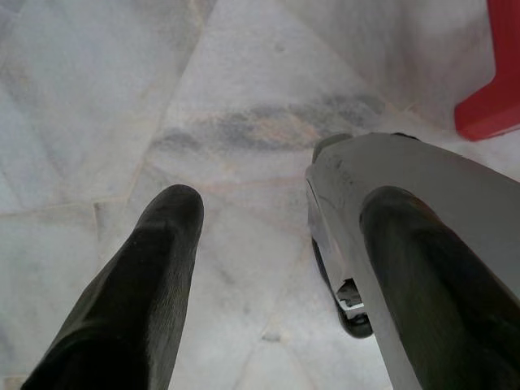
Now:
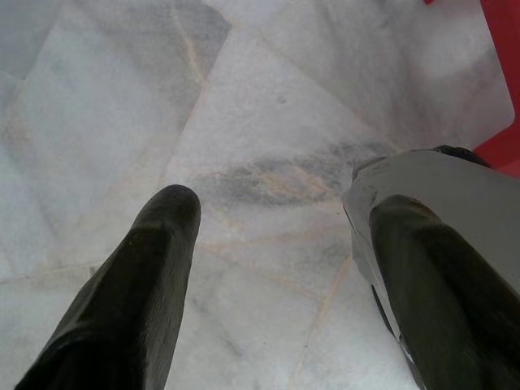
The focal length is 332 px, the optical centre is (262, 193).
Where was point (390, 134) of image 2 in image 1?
[381, 87]
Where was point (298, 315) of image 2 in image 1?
[285, 250]
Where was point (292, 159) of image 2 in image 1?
[286, 108]
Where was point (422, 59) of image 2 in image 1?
[418, 13]
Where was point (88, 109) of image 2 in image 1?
[87, 48]
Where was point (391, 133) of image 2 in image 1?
[381, 86]
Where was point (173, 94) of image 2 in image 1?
[173, 37]
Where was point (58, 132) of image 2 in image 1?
[57, 71]
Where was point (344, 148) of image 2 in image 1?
[336, 98]
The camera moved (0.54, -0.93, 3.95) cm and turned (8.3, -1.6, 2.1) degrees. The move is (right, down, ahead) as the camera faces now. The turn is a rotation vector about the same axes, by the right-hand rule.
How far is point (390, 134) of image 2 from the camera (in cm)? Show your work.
Match in image 1: (381, 87)
Lens distortion: small
With the camera's turn undone = (381, 87) rotated by (-8.3, 1.6, -2.1) degrees = (384, 133)
Disparity in x = 384 − 390 = -6 px, too small to triangulate
Estimated depth ≈ 48.0 cm
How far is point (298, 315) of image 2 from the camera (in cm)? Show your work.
Match in image 1: (285, 250)
Lens distortion: small
With the camera's turn undone = (285, 250) rotated by (-8.3, 1.6, -2.1) degrees = (298, 300)
Disparity in y = 300 − 315 = -15 px
Pixels from centre = 300 − 193 = 107 px
Depth = (focal length × move down − pixels from centre × move ahead) / disparity = (332 × (-0.93) − 107 × 3.95) / (-15) = (-308.76 − 422.65) / (-15) = -731.41 / (-15) = 48.8 cm
